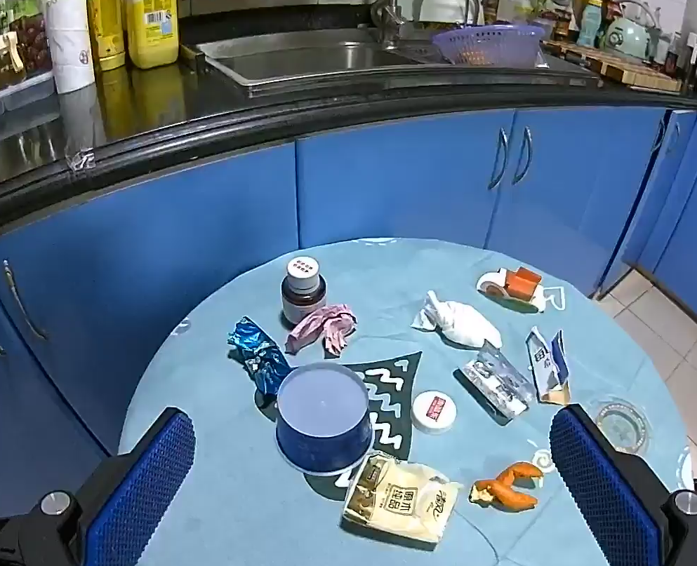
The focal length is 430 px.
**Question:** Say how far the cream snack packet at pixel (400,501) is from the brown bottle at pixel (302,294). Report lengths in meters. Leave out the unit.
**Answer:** 0.210

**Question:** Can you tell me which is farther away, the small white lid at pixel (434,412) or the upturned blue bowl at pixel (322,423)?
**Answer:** small white lid

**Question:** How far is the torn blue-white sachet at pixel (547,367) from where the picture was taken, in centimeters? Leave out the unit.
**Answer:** 38.0

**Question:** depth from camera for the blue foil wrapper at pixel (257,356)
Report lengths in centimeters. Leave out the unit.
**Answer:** 38.7

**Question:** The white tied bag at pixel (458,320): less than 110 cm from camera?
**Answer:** Yes

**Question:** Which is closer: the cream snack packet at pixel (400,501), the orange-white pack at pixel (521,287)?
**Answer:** cream snack packet

